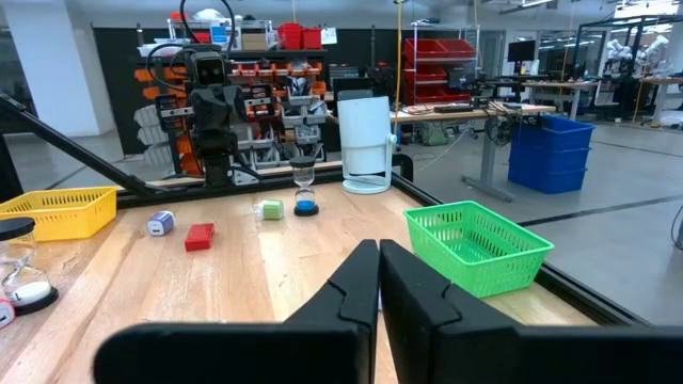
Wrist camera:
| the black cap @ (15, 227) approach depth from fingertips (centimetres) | 22.8 |
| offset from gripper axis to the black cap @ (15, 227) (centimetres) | left 35.7 / down 10.5 |
